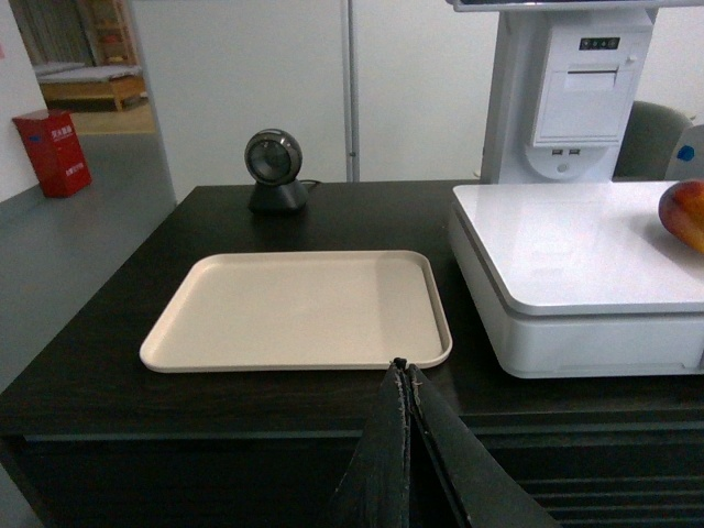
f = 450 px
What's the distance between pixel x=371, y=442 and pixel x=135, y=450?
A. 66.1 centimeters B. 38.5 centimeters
B
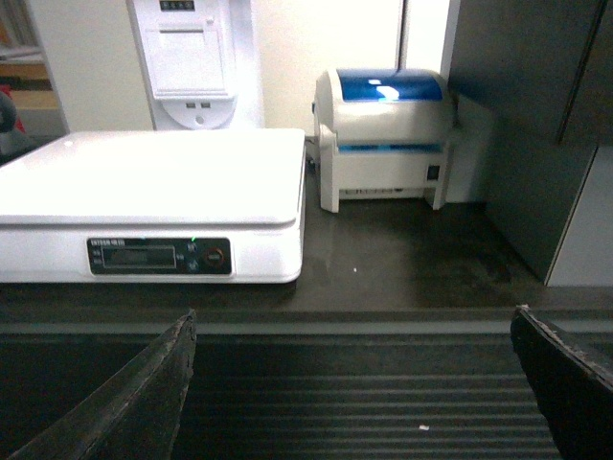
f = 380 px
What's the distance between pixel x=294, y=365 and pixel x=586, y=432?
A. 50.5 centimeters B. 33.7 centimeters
B
